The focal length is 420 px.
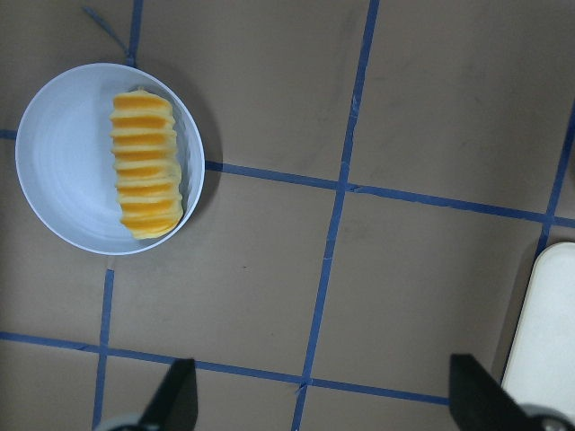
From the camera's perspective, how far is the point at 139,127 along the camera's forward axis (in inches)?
16.37

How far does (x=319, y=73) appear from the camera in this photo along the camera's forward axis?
1.462 ft

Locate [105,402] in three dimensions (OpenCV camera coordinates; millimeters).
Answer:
(-233, 236, 513)

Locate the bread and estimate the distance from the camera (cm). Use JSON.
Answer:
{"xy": [145, 163], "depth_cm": 41.9}

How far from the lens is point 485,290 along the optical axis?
0.49 metres

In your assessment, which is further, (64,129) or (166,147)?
(64,129)

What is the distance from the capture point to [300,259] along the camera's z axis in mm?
481

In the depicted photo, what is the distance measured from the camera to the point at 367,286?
486mm

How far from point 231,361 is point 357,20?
0.41m

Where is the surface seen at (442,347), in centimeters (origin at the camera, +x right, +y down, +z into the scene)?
(18.0, 16.2, 49.8)

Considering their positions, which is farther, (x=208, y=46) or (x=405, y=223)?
(x=405, y=223)

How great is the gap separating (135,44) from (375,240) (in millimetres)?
339

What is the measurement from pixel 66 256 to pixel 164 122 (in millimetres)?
204

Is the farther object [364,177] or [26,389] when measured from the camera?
[26,389]

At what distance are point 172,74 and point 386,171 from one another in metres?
0.26

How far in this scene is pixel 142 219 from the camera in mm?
429

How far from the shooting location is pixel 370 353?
0.50m

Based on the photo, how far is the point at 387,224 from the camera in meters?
0.47
